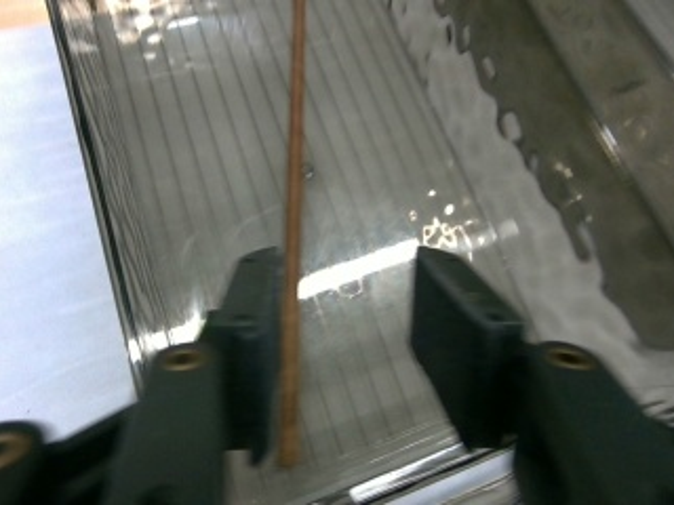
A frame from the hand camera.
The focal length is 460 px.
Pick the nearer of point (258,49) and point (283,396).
point (283,396)
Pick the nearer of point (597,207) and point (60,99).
point (597,207)
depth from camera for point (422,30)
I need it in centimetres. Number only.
22.4
